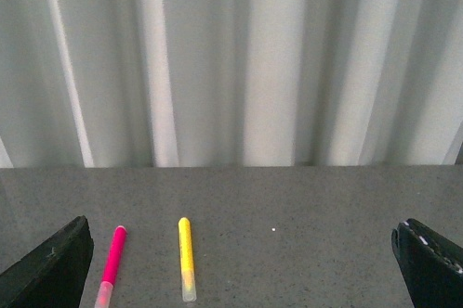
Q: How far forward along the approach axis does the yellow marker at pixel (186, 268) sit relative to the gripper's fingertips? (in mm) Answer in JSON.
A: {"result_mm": 236}
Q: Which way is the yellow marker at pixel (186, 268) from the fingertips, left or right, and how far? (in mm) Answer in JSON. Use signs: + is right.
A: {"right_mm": -33}
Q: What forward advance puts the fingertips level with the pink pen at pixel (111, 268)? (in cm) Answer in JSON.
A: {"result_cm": 23.6}
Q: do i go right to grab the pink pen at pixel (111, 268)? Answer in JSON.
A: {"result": false}
